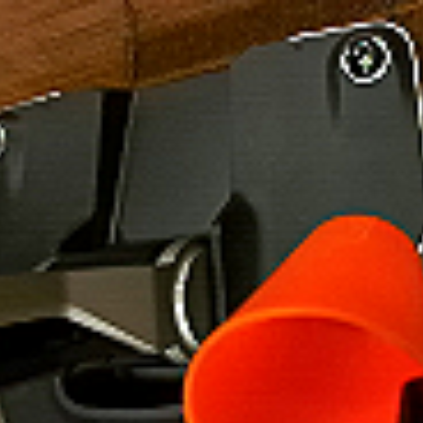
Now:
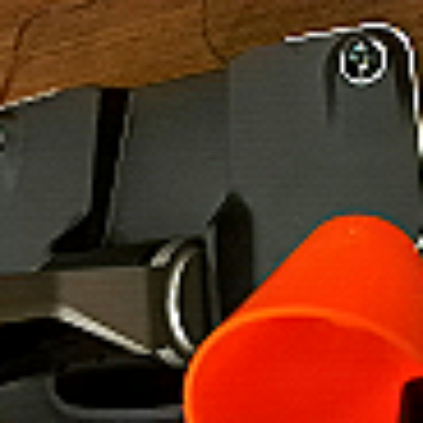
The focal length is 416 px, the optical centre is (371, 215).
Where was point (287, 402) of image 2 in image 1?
moved
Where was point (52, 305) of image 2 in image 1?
on the gripper
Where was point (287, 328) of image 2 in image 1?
on the gripper
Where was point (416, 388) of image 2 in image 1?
on the gripper
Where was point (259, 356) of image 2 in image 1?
on the gripper
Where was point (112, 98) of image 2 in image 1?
on the gripper
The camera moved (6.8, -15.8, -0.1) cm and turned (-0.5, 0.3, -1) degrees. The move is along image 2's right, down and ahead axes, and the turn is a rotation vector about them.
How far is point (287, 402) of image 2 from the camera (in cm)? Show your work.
Match in image 1: it moved, so can't triangulate
Depth by eye ≈ 15.2 cm
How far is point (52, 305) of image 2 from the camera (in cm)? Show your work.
Match in image 1: it moves with the camera, so can't triangulate
Depth by eye ≈ 29.5 cm
